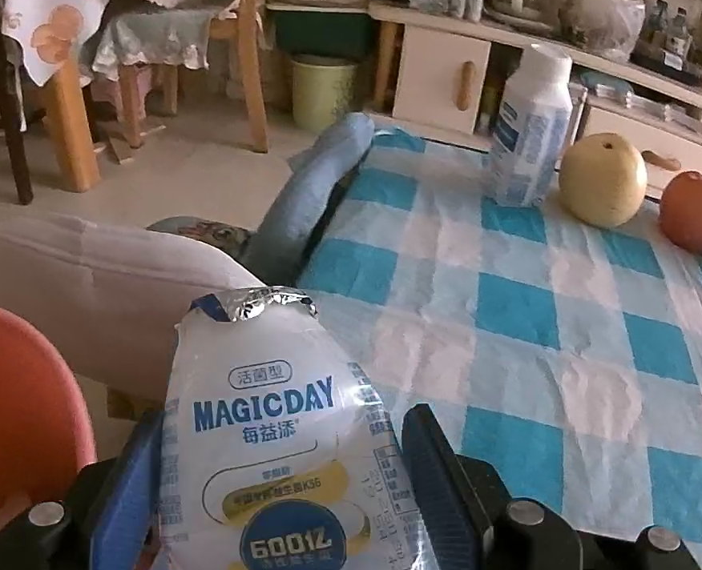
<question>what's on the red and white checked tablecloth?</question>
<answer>the checked cloth is actually blue and white, and it has a white bottle and some round fruit on it.</answer>
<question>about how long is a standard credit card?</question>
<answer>about 8.6 cm</answer>
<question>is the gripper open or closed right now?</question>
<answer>it's closed around the white container, with a jaw on each side of it.</answer>
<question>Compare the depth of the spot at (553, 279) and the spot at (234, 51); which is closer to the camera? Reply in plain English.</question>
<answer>Closer: the spot at (553, 279)</answer>
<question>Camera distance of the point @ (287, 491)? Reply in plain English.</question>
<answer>Maybe 9.4 cm.</answer>
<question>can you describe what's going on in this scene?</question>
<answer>a gripper is holding a white magicday container with a torn foil top next to a table with a checked cloth. a white bottle and round fruit sit on the table, and there are pale cabinets, wooden furniture legs and a yellowish-green bin in the background. part of a red rounded object shows at the left edge.</answer>
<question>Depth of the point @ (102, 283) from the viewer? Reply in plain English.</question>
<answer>29.0 cm.</answer>
